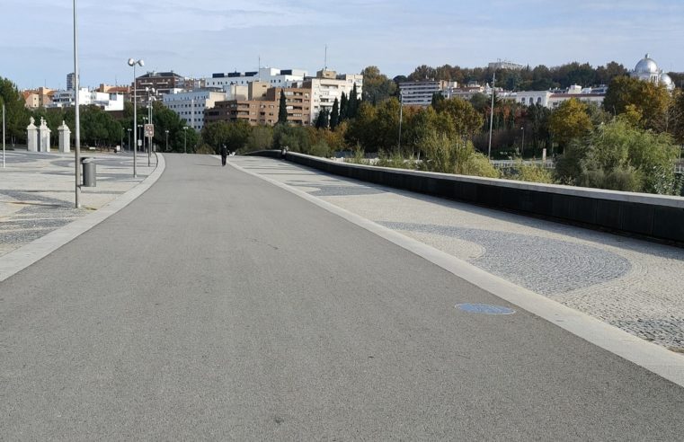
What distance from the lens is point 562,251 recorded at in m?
11.9

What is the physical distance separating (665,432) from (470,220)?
1277 cm

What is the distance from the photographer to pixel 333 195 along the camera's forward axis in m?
24.6

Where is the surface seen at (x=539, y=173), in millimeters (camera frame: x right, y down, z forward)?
(7432, -1774, 26375)

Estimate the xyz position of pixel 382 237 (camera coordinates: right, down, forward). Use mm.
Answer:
(762, 313, 13219)

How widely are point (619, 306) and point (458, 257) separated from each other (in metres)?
3.68

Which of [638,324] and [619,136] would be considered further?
[619,136]

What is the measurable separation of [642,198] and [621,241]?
3.05 feet

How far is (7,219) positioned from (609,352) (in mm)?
12797

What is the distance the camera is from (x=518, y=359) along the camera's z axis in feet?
18.3

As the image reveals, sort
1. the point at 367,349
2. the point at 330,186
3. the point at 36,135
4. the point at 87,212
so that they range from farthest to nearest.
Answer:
the point at 36,135
the point at 330,186
the point at 87,212
the point at 367,349

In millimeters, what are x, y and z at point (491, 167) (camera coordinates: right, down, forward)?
(6163, -2209, 28984)

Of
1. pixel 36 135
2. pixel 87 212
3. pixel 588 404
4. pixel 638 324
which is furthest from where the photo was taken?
pixel 36 135

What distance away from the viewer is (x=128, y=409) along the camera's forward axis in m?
4.34

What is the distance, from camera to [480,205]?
2077cm

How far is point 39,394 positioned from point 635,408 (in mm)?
3883

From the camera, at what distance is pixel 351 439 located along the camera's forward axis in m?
3.97

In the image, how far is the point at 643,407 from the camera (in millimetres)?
4602

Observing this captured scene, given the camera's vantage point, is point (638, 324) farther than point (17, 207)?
No

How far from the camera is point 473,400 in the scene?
462 cm

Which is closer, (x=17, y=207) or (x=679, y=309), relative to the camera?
(x=679, y=309)

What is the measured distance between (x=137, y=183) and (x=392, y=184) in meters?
10.3

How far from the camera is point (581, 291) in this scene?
339 inches
